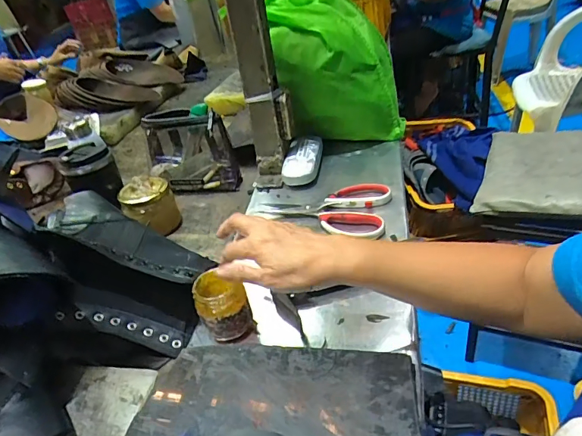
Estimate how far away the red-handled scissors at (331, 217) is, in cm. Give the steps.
Edge pixels: (254, 213), (385, 228)
Real size across the line of sight ≈ 20.8 cm
Apparent size = √((385 − 254)² + (228 − 213)²) = 132 px
Focal length ≈ 430 px
Depth = focal length × real size ÷ apparent size = 430 × 20.8 ÷ 132 = 67.8 cm
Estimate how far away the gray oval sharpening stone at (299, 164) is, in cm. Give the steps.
Edge pixels: (302, 136), (302, 186)
Real size across the line of sight ≈ 9.2 cm
Apparent size = 186 − 136 = 50 px
Depth = focal length × real size ÷ apparent size = 430 × 9.2 ÷ 50 = 79.1 cm
